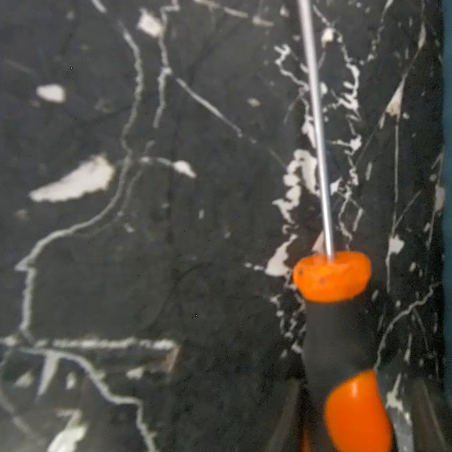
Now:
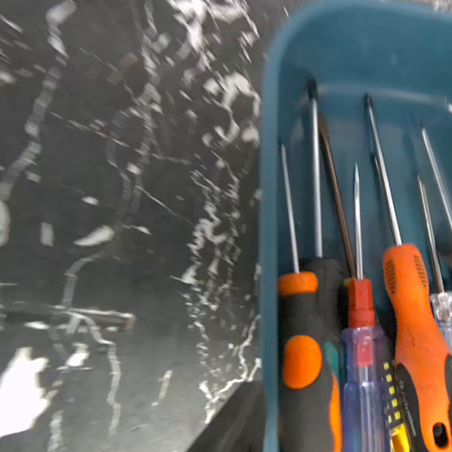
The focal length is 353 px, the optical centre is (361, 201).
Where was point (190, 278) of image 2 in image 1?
[280, 266]
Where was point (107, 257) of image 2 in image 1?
[108, 228]
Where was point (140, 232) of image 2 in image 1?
[176, 174]
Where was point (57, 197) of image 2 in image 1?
out of view
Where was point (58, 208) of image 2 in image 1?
out of view
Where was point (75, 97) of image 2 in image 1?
out of view
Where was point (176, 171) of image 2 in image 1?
[243, 42]
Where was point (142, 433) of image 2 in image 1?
out of view
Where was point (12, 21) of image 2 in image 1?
out of view
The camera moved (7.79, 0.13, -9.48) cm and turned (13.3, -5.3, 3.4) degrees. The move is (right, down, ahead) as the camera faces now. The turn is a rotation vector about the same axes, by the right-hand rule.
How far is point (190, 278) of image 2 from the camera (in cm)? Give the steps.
Match in image 1: (280, 266)
Lens distortion: small, but non-square pixels can throw off triangulation
Depth ≈ 18.4 cm
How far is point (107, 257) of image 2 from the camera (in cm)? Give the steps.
Match in image 1: (108, 228)
Lens distortion: small
With the camera's turn undone = (108, 228) rotated by (-13.3, 5.3, -3.4) degrees = (148, 323)
Shift in y = 323 - 257 = 66 px
Pixels from centre = 323 - 201 = 122 px
Depth = (focal length × move down - pixels from centre × move ahead) / shift = (353 × 0.13 - 122 × (-9.48)) / 66 = (45.89 - (-1156.56)) / 66 = 1202.45 / 66 = 18.2 cm
